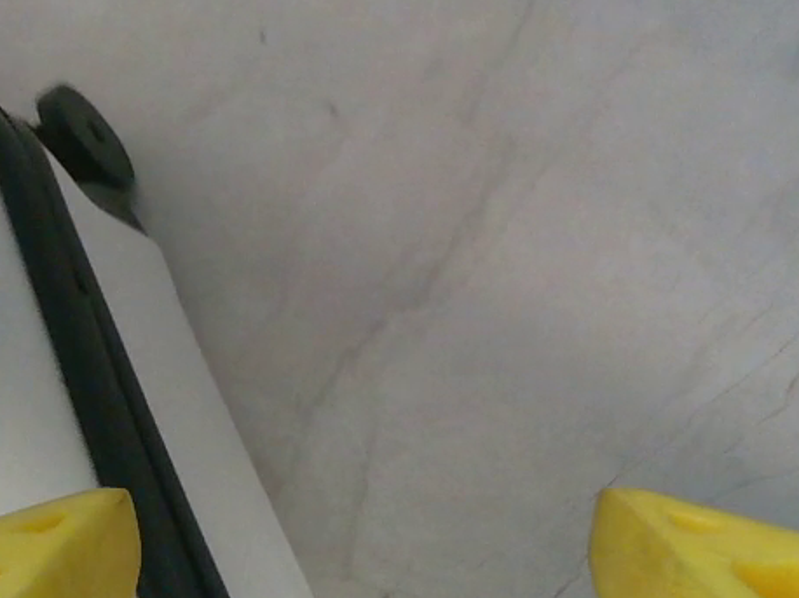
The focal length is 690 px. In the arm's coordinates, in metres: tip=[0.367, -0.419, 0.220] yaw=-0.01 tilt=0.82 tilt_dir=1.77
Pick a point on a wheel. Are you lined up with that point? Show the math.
Wheel: at (84, 136)
Going straight down, the gripper lands at: (466, 516)
Offset right in the picture ≈ -0.159 m
Offset up in the picture ≈ 0.163 m
Picture right, in the arm's axes = (cos(yaw), sin(yaw)) = (cos(-0.01), sin(-0.01)) = (1.000, -0.010)
Picture up, in the arm's axes = (-sin(yaw), cos(yaw)) = (0.010, 1.000)
Move = offset right × picture right + offset up × picture up = -0.159 × (1.000, -0.010) + 0.163 × (0.010, 1.000) = (-0.157, 0.165) m
Target = tip + move = (0.367, -0.419) + (-0.157, 0.165) = (0.210, -0.254) m
Length of the move = √((-0.157)² + 0.165²) = 0.228 m
Lined up (within 0.02 m)? 0.228 ≥ 0.02, so no
